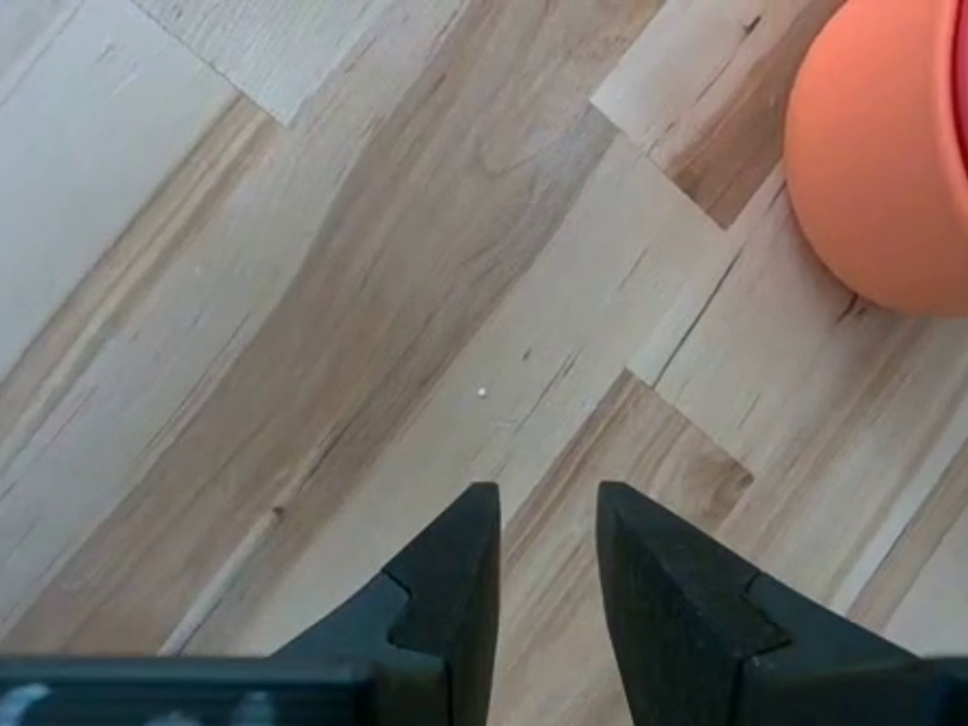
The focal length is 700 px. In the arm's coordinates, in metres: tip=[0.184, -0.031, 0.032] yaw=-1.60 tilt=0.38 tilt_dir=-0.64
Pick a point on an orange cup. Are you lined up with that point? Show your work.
Orange cup: pixel (893, 225)
Where the gripper would land: (493, 473)
Gap right in the picture ~ 0.070 m
Gap up in the picture ~ 0.050 m
Picture right, in the arm's axes = (cos(yaw), sin(yaw)) = (cos(-1.60), sin(-1.60)) = (-0.029, -1.000)
Picture up, in the arm's axes = (-sin(yaw), cos(yaw)) = (1.000, -0.029)
Move = gap right * picture right + gap up * picture up = 0.070 * (-0.029, -1.000) + 0.050 * (1.000, -0.029) = (0.048, -0.071) m
New position = tip + move = (0.184, -0.031) + (0.048, -0.071) = (0.232, -0.102) m
Length of the move = sqrt(0.048**2 + (-0.071)**2) = 0.086 m
Lined up (within 0.02 m)? 0.086 >= 0.02, so no
